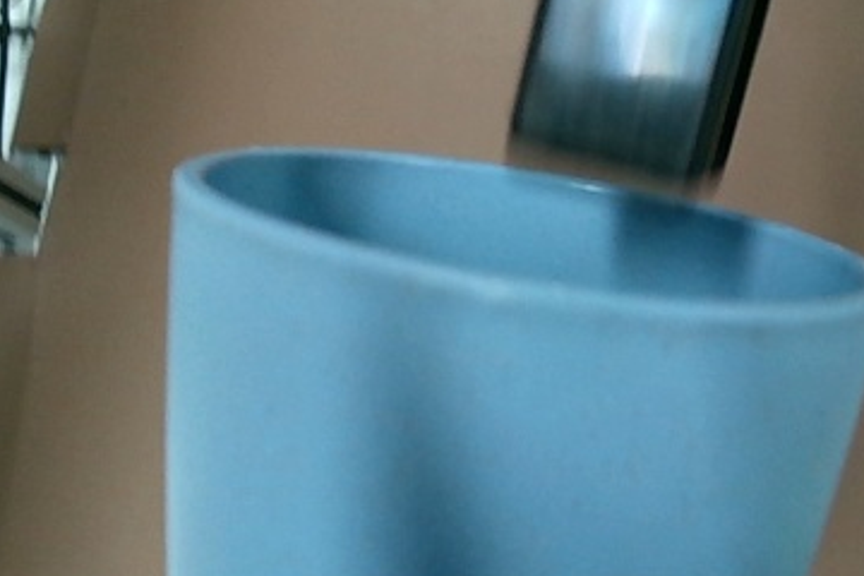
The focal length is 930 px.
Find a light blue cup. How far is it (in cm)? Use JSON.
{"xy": [514, 426], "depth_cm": 7.8}
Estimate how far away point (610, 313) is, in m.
0.075
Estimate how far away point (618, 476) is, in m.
0.080
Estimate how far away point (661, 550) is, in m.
0.085
